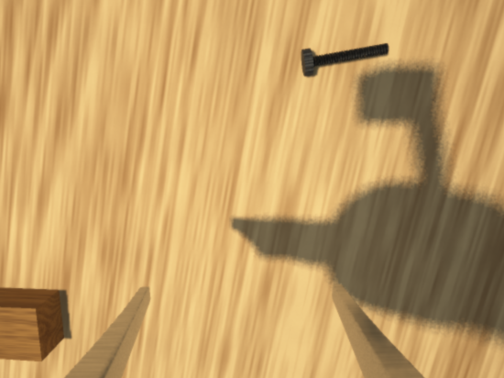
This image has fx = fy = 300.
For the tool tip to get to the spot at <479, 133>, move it 133 millimetres to the right, 50 millimetres up and 66 millimetres forward.
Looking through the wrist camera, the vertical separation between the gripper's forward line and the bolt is 90 millimetres up.
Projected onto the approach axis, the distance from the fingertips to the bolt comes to 70 millimetres.
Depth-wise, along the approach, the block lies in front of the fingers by 59 millimetres.
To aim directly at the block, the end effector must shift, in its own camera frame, down.
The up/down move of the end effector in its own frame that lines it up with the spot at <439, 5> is 116 millimetres up.
